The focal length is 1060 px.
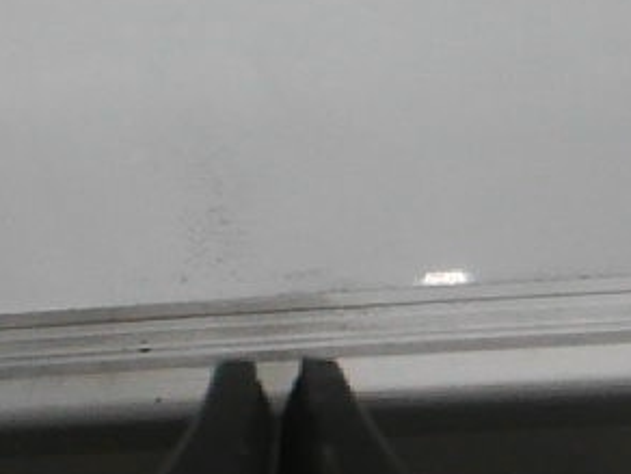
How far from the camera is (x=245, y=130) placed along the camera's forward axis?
19.2 cm

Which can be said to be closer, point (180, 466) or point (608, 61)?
point (180, 466)

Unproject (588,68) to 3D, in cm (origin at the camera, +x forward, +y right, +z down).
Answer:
(18.8, 4.8, -3.0)

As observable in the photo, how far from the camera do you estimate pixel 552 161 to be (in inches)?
7.43

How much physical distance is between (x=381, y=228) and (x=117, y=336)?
51mm

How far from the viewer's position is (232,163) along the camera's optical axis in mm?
192

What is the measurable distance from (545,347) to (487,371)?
0.49 inches

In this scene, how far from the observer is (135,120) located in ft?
0.63

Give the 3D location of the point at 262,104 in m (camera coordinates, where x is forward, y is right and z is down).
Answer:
(0.191, -0.010, -0.024)

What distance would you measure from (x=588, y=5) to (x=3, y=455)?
12.8 cm

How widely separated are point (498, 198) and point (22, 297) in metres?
0.09

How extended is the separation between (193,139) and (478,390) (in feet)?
0.22

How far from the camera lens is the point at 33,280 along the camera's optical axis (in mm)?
194

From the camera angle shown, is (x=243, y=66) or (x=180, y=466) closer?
(x=180, y=466)

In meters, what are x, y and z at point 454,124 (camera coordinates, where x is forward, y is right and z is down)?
(0.190, 0.025, -0.020)

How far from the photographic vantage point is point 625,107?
18.8cm

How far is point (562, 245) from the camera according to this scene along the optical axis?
0.620ft

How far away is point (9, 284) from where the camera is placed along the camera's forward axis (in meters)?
0.19

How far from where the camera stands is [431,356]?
185 mm

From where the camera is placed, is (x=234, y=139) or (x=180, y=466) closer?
(x=180, y=466)

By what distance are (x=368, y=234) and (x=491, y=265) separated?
22mm
